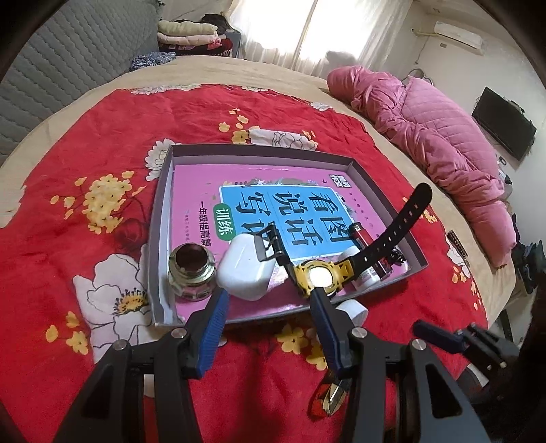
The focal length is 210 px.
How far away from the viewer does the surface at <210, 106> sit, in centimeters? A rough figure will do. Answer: 39cm
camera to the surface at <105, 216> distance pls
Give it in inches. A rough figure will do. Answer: 7in
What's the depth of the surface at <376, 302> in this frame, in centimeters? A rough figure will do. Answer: 21cm
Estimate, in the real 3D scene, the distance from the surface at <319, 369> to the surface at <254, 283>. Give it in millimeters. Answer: 97mm
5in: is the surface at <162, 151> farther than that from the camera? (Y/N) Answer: Y
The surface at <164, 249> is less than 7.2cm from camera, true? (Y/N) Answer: N
